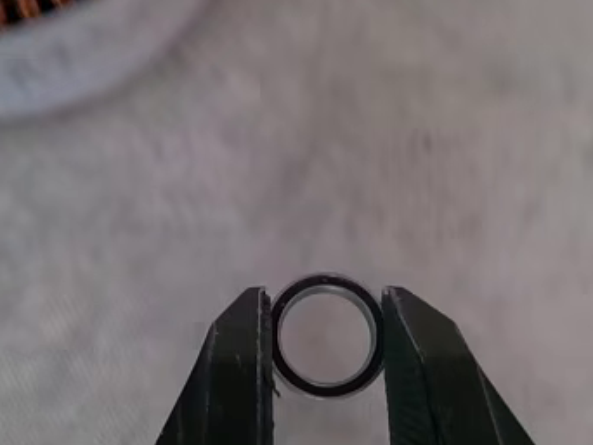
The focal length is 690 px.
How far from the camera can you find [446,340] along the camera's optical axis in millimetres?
86

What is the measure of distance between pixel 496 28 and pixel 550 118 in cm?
2.4

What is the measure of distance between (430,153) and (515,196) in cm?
1.8

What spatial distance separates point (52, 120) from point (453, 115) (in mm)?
81

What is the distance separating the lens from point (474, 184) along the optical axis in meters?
0.136

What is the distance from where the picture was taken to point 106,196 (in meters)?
0.128

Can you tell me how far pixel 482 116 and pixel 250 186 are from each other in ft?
0.163

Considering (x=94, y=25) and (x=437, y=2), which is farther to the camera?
(x=437, y=2)

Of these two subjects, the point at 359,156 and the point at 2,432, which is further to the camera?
the point at 359,156

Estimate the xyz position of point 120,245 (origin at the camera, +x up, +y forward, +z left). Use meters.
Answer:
(-0.004, 0.125, 0.032)

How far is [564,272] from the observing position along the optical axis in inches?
5.12

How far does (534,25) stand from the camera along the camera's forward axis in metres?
0.151

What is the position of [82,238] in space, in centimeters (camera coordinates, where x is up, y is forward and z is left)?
(-0.3, 12.5, 4.0)

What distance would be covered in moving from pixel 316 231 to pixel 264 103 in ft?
0.096

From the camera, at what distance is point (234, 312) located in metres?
0.090

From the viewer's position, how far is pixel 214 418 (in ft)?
0.237

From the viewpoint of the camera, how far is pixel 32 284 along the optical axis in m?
0.120

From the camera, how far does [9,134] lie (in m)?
0.131

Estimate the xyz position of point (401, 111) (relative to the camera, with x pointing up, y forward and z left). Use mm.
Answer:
(23, 141, -21)

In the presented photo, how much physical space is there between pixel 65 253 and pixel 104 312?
14mm
